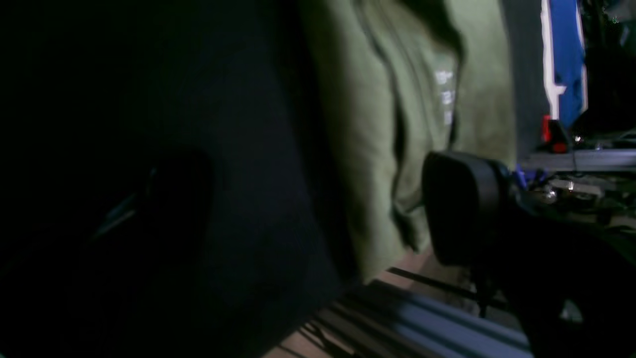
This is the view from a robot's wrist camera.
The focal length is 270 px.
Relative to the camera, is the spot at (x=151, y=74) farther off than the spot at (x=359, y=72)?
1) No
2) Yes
1
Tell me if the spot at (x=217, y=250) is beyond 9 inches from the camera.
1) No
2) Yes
1
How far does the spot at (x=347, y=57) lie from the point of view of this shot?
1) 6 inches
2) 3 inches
1
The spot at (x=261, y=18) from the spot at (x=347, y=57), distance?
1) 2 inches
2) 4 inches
1
